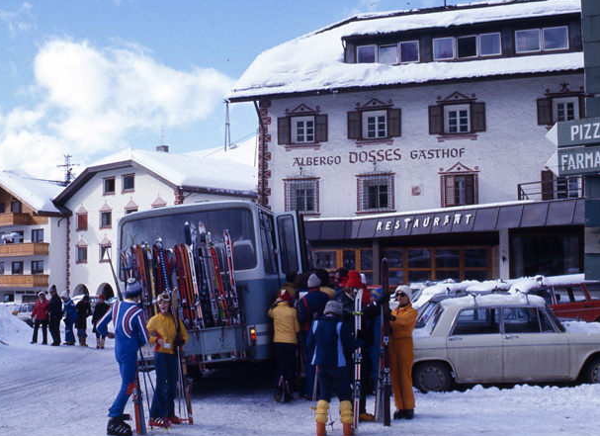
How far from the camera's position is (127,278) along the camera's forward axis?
1109cm

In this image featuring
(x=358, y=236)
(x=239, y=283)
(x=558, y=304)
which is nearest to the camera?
(x=239, y=283)

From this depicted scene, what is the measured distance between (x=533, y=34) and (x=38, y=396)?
2608cm

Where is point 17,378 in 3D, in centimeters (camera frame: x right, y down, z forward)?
(-568, 322, 1417)

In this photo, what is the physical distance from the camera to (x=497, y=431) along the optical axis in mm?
7883

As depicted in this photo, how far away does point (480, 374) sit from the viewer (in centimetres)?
1063

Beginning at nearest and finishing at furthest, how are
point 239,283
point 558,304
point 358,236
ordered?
1. point 239,283
2. point 558,304
3. point 358,236

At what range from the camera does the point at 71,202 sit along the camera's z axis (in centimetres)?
5038

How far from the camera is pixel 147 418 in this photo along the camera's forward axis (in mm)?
9146

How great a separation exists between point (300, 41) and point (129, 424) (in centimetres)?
3000

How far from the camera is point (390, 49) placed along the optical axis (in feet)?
105

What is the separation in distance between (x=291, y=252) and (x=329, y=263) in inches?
743

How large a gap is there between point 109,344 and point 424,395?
1497 cm

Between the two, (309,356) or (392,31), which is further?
(392,31)

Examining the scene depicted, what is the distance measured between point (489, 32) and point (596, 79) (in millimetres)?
26205

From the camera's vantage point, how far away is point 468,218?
27.7 metres

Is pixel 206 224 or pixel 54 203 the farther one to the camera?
pixel 54 203

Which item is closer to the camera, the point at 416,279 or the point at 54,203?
the point at 416,279

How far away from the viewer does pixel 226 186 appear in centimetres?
4535

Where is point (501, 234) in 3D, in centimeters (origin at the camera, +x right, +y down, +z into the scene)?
(806, 67, 2828)

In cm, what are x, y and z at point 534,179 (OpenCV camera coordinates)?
(957, -157, 2889)

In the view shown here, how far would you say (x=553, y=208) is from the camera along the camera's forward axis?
26.0 m

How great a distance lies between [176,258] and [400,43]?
23850mm
